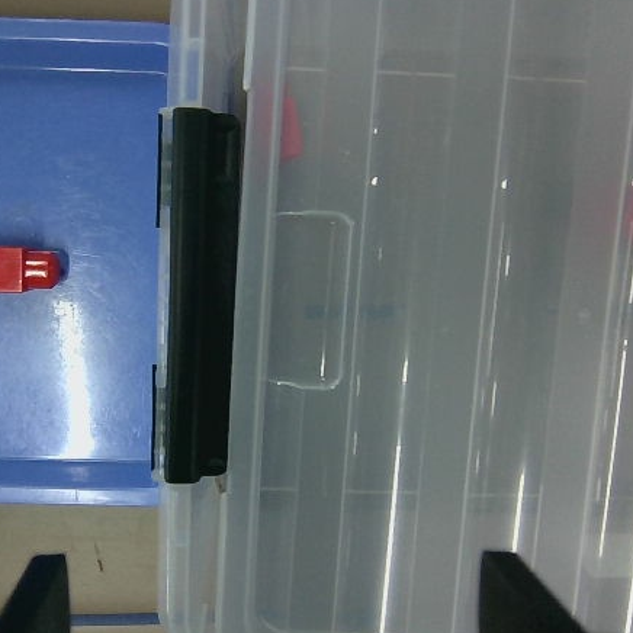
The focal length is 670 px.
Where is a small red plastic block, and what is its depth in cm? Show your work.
Pixel: (0, 270)
Endpoints: (14, 247), (14, 292)
Span in the image = 292 − 247 = 45 px
Actual span ≈ 3.0 cm
Distance from the camera = focal length × actual span ÷ span in the image = 670 × 3.0 ÷ 45 = 44.7 cm
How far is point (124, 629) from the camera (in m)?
0.517
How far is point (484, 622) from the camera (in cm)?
14.3
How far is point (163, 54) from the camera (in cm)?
44.9
